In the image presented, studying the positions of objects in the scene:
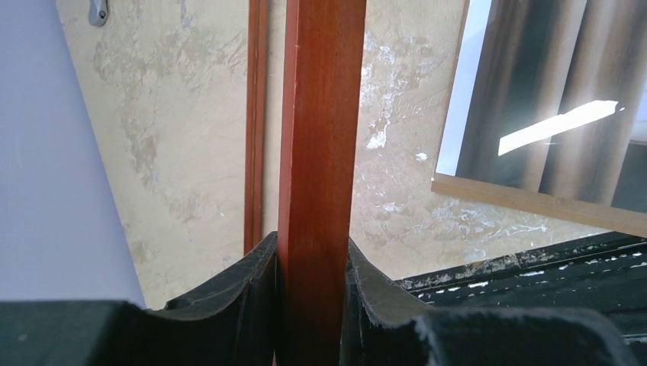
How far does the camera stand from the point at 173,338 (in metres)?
0.043

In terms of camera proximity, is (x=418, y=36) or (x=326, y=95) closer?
(x=326, y=95)

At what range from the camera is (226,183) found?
17.94 inches

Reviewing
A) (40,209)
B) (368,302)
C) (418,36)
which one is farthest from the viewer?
(40,209)

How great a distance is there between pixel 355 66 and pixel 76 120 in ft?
2.460

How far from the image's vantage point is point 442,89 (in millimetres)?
294

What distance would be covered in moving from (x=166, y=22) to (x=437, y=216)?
478mm

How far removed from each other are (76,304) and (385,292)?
0.064 m

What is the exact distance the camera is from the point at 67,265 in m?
0.549

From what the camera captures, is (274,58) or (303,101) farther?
(274,58)

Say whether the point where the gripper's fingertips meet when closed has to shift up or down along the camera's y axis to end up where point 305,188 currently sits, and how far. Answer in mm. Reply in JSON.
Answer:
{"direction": "up", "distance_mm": 23}

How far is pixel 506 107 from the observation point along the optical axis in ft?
0.859

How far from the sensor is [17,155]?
21.66 inches

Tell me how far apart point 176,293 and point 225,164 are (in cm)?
26.2

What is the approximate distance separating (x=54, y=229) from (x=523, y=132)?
69.9cm

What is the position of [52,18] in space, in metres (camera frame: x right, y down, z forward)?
(-0.573, -0.347, 0.673)

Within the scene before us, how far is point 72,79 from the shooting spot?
0.661 m

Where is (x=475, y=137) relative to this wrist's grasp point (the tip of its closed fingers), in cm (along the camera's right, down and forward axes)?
(13.3, -6.5, 12.8)

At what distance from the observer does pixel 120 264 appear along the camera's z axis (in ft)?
2.011

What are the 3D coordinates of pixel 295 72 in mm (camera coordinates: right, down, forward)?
(-9, -32, 93)

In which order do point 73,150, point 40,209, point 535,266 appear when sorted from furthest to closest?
point 73,150, point 40,209, point 535,266

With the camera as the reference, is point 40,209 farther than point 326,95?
Yes

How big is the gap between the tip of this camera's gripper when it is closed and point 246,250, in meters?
0.320

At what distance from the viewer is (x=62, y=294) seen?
532 mm

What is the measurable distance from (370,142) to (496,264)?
16.3cm

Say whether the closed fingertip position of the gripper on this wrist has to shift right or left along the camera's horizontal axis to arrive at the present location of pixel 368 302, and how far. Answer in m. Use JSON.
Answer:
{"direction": "right", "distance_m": 0.017}

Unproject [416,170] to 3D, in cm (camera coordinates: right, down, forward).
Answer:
(8.5, -1.5, 31.4)
